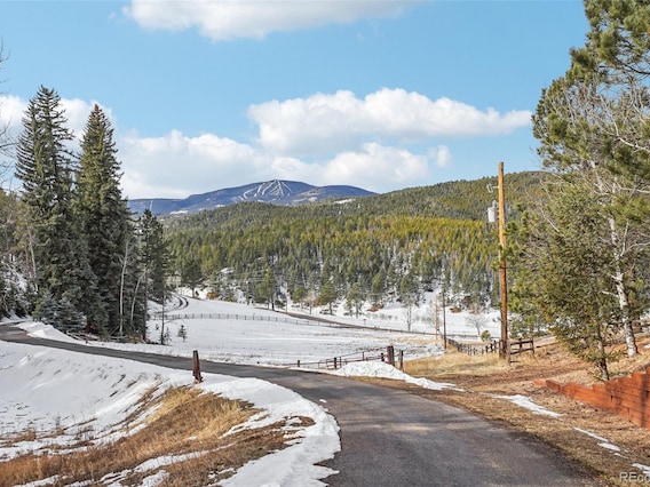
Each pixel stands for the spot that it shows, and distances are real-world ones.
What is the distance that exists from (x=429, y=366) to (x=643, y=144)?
17.9 meters

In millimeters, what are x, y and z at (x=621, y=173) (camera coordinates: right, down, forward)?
(5312, -1258, 9164)

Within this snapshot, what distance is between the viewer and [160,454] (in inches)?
391

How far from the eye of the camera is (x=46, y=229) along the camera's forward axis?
114 ft

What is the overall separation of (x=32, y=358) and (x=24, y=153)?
1525 cm

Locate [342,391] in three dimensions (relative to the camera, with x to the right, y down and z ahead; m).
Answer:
(0.51, 4.24, 14.68)

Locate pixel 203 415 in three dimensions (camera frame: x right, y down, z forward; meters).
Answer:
(-3.13, 4.42, 13.20)

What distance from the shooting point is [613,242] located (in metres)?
15.5

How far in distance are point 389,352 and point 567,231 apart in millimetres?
9530

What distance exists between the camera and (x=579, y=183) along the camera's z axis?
17321mm

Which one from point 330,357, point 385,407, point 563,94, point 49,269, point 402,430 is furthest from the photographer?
point 330,357

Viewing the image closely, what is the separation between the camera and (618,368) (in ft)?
52.2

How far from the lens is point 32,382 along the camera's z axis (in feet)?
77.5

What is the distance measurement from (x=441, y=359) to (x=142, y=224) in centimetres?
3610

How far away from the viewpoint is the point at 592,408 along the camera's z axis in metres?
11.9

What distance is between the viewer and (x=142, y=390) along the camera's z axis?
19.1 m

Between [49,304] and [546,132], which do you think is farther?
[49,304]

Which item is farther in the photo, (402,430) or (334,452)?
(402,430)

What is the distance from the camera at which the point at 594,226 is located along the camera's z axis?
15.1m

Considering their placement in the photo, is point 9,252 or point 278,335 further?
point 278,335

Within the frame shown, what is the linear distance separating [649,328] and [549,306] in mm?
19012

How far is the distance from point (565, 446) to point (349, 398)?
6040 millimetres

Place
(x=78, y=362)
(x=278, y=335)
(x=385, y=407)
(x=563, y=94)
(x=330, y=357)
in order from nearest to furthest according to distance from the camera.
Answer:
1. (x=385, y=407)
2. (x=563, y=94)
3. (x=78, y=362)
4. (x=330, y=357)
5. (x=278, y=335)
